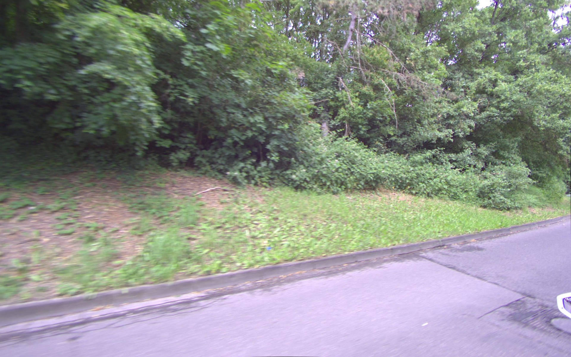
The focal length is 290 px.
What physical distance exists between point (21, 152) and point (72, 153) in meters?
0.99

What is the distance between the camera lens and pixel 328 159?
979cm

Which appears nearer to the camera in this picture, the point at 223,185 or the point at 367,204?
the point at 223,185

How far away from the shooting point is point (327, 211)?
732cm

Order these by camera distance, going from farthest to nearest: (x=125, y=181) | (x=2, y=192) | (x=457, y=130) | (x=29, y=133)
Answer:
(x=457, y=130) > (x=29, y=133) > (x=125, y=181) > (x=2, y=192)

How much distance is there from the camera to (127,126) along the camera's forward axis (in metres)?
5.57

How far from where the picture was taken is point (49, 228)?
4.43m

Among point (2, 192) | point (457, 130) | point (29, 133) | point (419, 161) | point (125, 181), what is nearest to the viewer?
point (2, 192)

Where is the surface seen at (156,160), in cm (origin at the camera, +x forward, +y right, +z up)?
(766, -343, 51)

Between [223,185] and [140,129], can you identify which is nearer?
[140,129]

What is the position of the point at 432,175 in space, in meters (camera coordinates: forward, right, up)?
(12.51, 6.20, 0.23)

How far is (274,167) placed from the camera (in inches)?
329

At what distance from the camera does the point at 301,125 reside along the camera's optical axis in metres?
9.75

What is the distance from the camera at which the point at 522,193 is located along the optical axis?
589 inches

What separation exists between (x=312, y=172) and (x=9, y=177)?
22.1 ft

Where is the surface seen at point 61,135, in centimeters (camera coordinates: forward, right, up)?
(731, -566, 109)

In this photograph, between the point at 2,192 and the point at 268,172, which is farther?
the point at 268,172

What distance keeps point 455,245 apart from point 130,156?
815 centimetres

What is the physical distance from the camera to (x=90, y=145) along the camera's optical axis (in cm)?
695

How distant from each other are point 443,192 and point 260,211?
29.1 ft

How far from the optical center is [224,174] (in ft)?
26.2

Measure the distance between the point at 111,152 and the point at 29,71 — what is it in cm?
290

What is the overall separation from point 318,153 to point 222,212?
3862 mm
